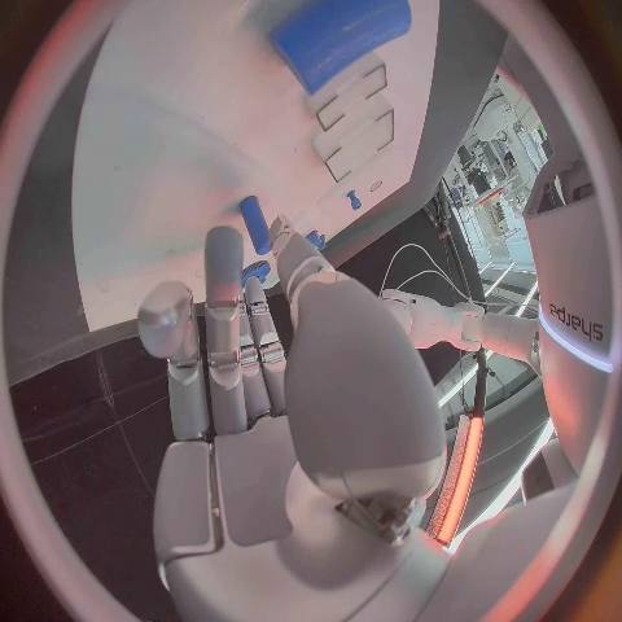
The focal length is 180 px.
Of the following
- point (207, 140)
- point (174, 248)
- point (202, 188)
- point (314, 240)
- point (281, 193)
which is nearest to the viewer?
point (207, 140)

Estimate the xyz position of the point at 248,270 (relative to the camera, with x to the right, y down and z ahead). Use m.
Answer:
(-0.090, -0.050, 0.267)

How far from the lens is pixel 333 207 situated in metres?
0.239

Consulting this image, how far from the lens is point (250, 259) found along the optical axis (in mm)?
257

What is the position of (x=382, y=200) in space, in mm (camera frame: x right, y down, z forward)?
(160, -180, 313)

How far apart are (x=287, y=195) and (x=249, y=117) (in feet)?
0.289

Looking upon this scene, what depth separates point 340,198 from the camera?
0.736 feet

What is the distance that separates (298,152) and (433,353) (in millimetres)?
1324

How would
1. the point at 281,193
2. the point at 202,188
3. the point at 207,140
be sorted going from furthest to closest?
1. the point at 281,193
2. the point at 202,188
3. the point at 207,140

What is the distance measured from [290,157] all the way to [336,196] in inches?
4.14

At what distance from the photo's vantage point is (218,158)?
0.296 feet

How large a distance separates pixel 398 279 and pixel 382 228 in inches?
9.23

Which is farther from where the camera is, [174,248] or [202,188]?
[174,248]

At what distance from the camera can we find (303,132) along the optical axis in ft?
0.354

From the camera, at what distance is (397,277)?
27.75 inches

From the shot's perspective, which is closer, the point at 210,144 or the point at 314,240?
the point at 210,144

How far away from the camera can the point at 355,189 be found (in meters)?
0.218

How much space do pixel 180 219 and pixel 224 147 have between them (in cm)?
5.6

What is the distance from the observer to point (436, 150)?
0.210 meters

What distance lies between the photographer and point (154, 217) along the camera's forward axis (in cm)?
8.8

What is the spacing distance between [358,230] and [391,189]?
5.97 inches

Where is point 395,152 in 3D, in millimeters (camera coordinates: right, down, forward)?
(119, -165, 176)

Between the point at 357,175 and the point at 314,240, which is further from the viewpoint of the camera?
the point at 314,240
